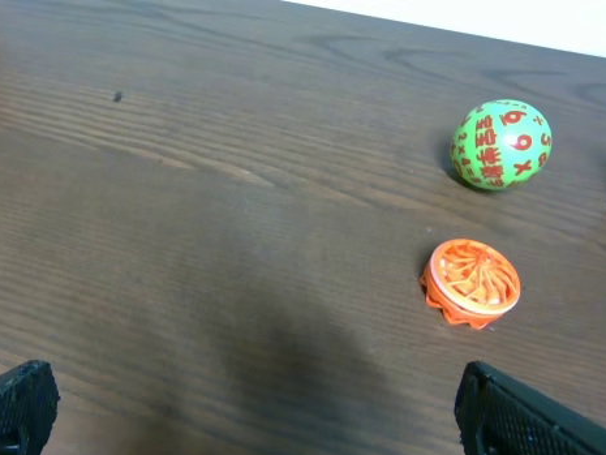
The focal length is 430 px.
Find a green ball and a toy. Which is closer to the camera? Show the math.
Green ball: at (502, 141), depth ≈ 28.7 cm
Toy: at (471, 280), depth ≈ 24.2 cm
Comparison: 24.2 < 28.7
Answer: toy
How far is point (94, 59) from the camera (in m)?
0.412
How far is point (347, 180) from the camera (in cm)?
32.7
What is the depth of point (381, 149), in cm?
35.6
